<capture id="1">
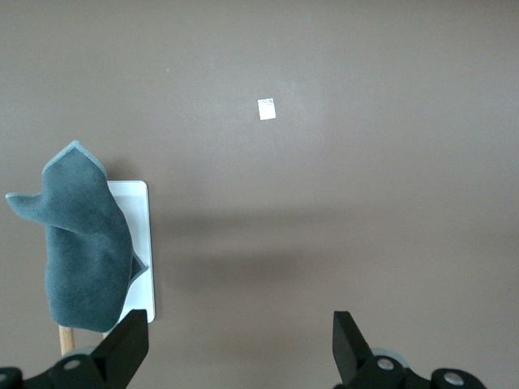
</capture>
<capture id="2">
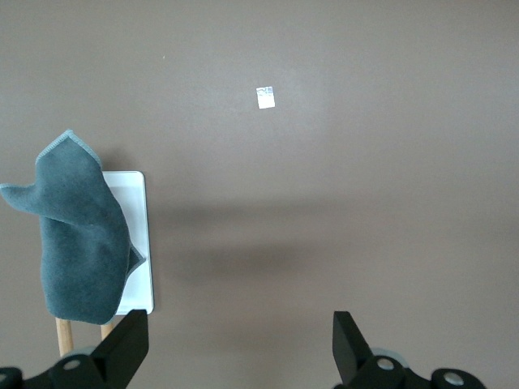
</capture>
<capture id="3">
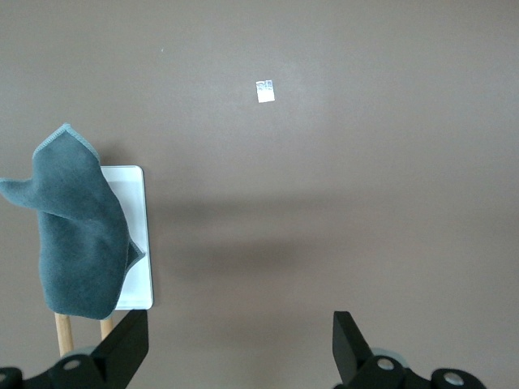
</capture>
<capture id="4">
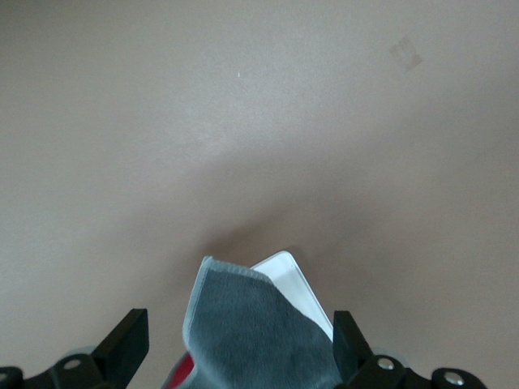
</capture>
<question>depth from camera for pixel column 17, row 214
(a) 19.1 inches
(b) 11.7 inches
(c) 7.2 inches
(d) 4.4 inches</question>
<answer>(b) 11.7 inches</answer>
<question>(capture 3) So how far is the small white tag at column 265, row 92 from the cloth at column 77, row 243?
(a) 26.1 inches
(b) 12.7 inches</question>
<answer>(b) 12.7 inches</answer>
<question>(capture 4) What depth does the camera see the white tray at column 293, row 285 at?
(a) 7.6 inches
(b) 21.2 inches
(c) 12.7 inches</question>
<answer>(c) 12.7 inches</answer>
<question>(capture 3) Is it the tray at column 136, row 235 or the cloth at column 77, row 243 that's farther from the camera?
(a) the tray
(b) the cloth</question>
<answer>(a) the tray</answer>
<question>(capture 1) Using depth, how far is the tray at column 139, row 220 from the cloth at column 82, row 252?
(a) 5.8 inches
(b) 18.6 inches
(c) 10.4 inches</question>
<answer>(a) 5.8 inches</answer>
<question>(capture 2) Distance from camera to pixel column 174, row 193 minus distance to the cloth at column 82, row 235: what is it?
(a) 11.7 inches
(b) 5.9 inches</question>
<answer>(b) 5.9 inches</answer>
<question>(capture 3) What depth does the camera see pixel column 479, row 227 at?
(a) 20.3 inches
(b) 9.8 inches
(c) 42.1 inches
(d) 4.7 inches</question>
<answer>(a) 20.3 inches</answer>
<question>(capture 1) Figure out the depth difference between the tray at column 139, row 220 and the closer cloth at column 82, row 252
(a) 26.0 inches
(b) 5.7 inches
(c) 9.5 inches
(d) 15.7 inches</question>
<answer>(b) 5.7 inches</answer>
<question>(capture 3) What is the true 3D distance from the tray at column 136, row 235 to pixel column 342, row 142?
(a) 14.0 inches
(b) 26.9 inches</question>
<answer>(a) 14.0 inches</answer>
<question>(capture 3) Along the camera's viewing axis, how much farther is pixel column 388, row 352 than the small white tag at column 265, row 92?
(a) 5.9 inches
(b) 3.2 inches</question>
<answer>(b) 3.2 inches</answer>
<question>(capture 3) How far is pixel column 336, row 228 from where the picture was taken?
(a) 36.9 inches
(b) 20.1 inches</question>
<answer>(b) 20.1 inches</answer>
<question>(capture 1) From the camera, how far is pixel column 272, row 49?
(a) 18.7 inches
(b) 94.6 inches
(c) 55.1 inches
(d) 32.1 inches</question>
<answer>(a) 18.7 inches</answer>
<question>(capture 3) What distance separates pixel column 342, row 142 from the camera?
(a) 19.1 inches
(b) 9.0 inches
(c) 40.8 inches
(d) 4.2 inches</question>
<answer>(a) 19.1 inches</answer>
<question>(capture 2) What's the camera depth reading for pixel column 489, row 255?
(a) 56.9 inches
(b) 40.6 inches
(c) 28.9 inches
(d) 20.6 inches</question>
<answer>(d) 20.6 inches</answer>
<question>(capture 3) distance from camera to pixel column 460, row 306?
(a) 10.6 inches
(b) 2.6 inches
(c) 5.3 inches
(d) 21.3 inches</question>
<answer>(d) 21.3 inches</answer>
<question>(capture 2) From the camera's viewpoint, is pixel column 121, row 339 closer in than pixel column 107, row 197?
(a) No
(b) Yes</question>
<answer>(b) Yes</answer>
